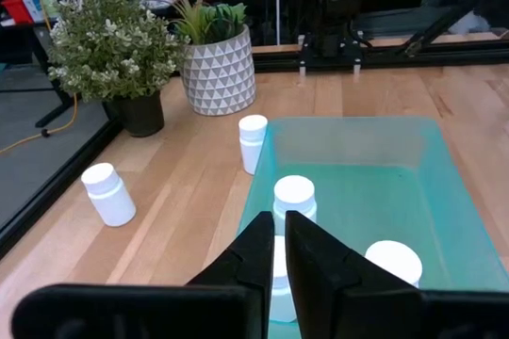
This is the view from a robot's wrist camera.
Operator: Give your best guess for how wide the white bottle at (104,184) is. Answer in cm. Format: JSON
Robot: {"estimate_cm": 4.0}
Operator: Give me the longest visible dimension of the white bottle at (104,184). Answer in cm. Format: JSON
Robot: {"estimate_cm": 7.6}
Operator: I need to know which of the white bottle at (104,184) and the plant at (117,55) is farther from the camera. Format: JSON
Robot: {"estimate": "plant"}
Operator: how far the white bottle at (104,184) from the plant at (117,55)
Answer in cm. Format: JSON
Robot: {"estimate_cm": 18.0}
